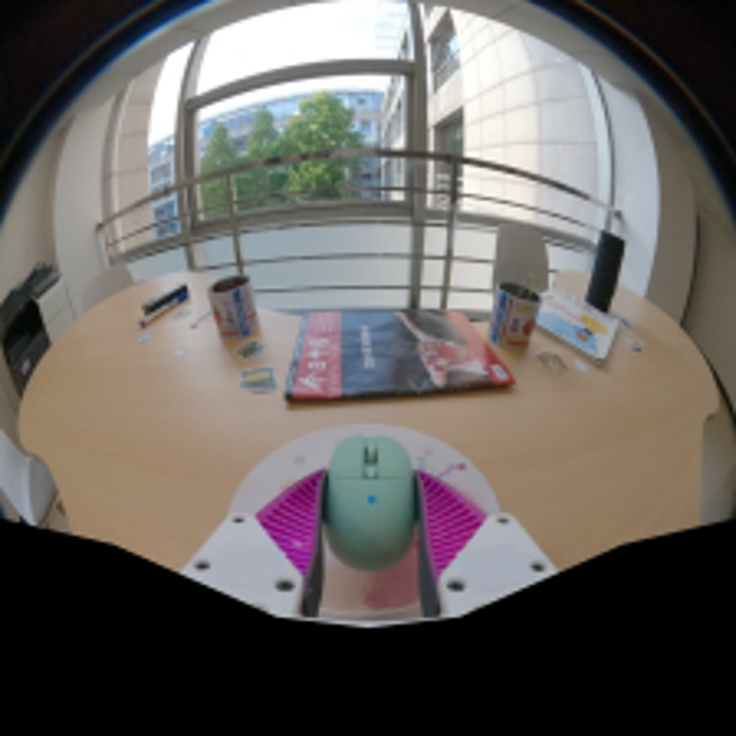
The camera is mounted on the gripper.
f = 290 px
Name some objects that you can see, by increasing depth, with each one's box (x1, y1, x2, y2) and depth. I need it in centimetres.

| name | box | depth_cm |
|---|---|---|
| small sticker | [240, 368, 276, 394] | 35.5 |
| printed cup | [490, 283, 542, 348] | 37.4 |
| printed cup | [207, 276, 260, 338] | 39.0 |
| red and black magazine | [286, 309, 513, 401] | 39.3 |
| small sticker | [237, 342, 263, 358] | 40.8 |
| white illustrated booklet | [536, 289, 618, 365] | 49.0 |
| white chair | [493, 223, 549, 292] | 119.4 |

